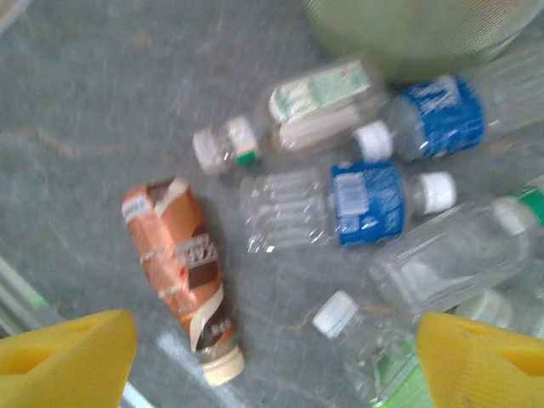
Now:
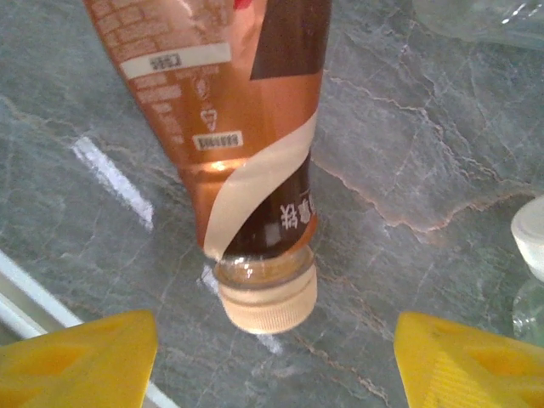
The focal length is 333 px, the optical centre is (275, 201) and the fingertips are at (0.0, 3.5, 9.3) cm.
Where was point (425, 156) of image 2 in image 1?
[284, 295]
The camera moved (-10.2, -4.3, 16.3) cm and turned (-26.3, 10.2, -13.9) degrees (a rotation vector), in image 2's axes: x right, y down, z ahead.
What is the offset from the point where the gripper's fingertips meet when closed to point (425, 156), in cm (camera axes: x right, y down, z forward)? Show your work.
Match in image 1: (284, 295)
Lens distortion: small
Without the rotation = (284, 295) rotated by (26.3, -10.2, 13.9) degrees = (220, 132)
Parallax in x = 220 - 425 = -205 px
Pixels from centre = 220 - 275 = -55 px
Depth = (focal length × move right - pixels from centre × move ahead) / parallax = (333 × (-10.2) - (-55) × 16.3) / (-205) = (-3396.6 - (-896.5)) / (-205) = -2500.1 / (-205) = 12.2 cm
Right of the camera = (x - centre x) × depth / focal length = (425 - 275) × 12.2 / 333 = 5.5 cm
Down from the camera = (y - centre y) × depth / focal length = (156 - 201) × 12.2 / 333 = -1.6 cm
Offset = (right, down, depth) - fingertips = (5.5, -1.6, 12.2) - (0.0, 3.5, 9.3) = (5.5, -5.1, 2.9) cm
Between the fingers? no
